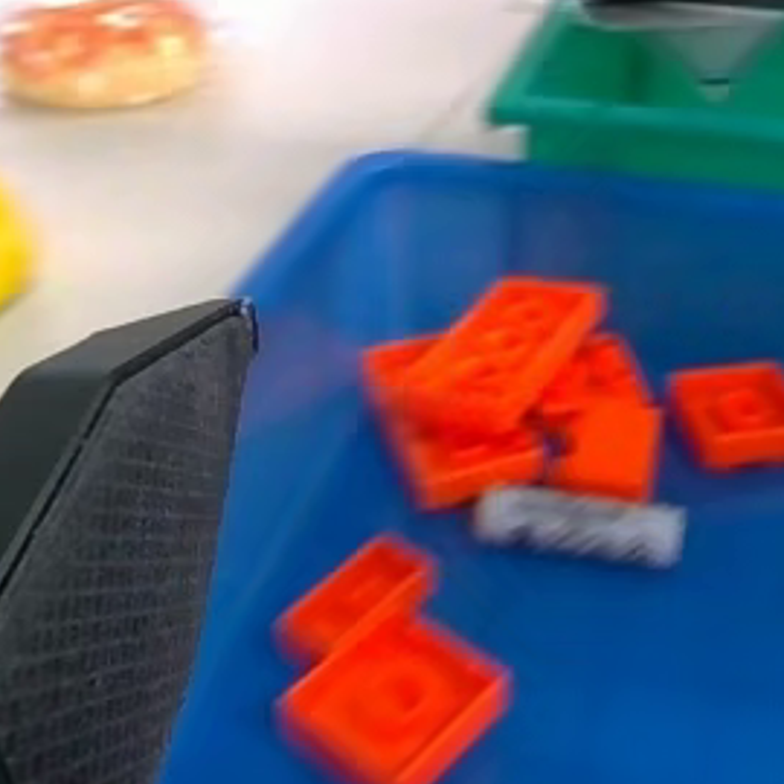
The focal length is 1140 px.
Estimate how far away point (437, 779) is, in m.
0.214
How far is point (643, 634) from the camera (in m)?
0.248
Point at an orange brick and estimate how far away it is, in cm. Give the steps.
Location: (399, 704)
Opposite edges: (330, 769), (457, 641)
Span in pixels = √((457 − 330)² + (769 − 641)²) = 180 px
True span ≈ 3.3 cm
Depth = focal length × true span ÷ span in pixels = 1140 × 3.3 ÷ 180 = 20.9 cm
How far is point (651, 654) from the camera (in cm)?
24.3
